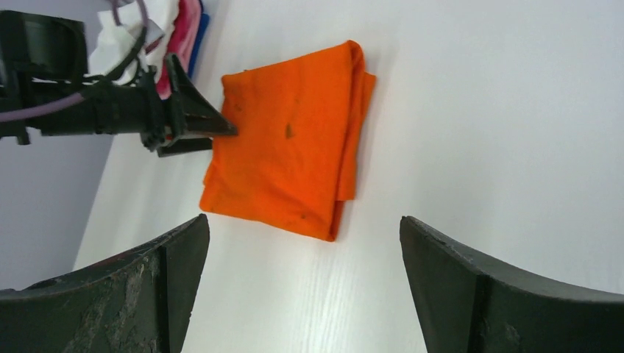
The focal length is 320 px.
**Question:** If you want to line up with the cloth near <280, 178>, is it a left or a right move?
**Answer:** Left

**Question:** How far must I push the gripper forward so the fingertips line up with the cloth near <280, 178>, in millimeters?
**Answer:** Approximately 164 mm

